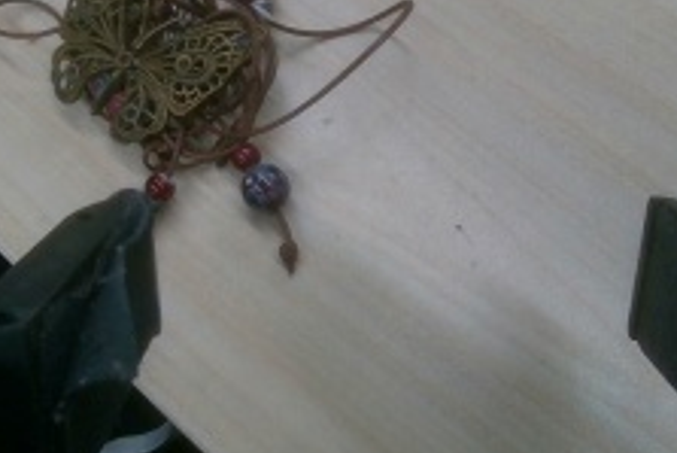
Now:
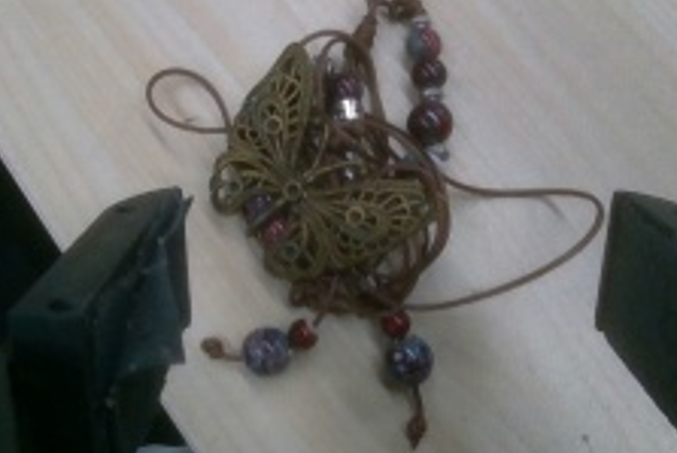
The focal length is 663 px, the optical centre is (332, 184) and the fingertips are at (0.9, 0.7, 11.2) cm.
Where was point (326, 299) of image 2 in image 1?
[177, 154]
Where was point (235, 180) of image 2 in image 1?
[71, 66]
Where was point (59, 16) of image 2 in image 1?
out of view
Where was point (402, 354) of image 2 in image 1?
[252, 178]
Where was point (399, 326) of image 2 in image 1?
[247, 157]
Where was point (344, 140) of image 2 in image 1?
[163, 3]
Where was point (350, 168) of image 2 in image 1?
[173, 26]
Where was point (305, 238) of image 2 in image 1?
[142, 98]
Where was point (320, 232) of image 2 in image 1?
[155, 90]
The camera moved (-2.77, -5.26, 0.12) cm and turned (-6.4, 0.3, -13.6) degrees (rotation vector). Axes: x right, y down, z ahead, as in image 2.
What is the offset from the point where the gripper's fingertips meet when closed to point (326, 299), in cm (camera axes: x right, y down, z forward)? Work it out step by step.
Match in image 1: (177, 154)
Lens distortion: small
With the camera's turn undone = (177, 154) rotated by (6.4, -0.3, 13.6) degrees = (192, 43)
Disparity in y = 43 - 299 = -256 px
Pixels from centre = 43 - 184 = -141 px
Depth = (focal length * move down - pixels from centre * move ahead) / disparity = (663 * (-5.26) - (-141) * 0.12) / (-256) = (-3487.38 - (-16.92)) / (-256) = -3470.46 / (-256) = 13.6 cm
Right of the camera = (x - centre x) * depth / focal length = (326 - 332) * 13.6 / 663 = -0.1 cm
Down from the camera = (y - centre y) * depth / focal length = (299 - 184) * 13.6 / 663 = 2.4 cm
From the fingertips = (right, down, depth) - fingertips = (-0.1, 2.4, 13.6) - (0.9, 0.7, 11.2) = (-1.0, 1.7, 2.4) cm
Between the fingers? no
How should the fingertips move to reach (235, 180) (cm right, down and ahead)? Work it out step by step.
Match in image 1: (71, 66)
Lens distortion: small
With the camera's turn undone = (71, 66) rotated by (6.4, -0.3, 13.6) degrees = (104, -73)
Disparity in y = -73 - 180 = -253 px
Pixels from centre = -73 - 184 = -257 px
Depth = (focal length * move down - pixels from centre * move ahead) / disparity = (663 * (-5.26) - (-257) * 0.12) / (-253) = (-3487.38 - (-30.84)) / (-253) = -3456.54 / (-253) = 13.7 cm
Right of the camera = (x - centre x) * depth / focal length = (235 - 332) * 13.7 / 663 = -2.0 cm
Down from the camera = (y - centre y) * depth / focal length = (180 - 184) * 13.7 / 663 = -0.1 cm
From the fingertips = (right, down, depth) - fingertips = (-2.0, -0.1, 13.7) - (0.9, 0.7, 11.2) = (-2.9, -0.8, 2.5) cm
Between the fingers? no
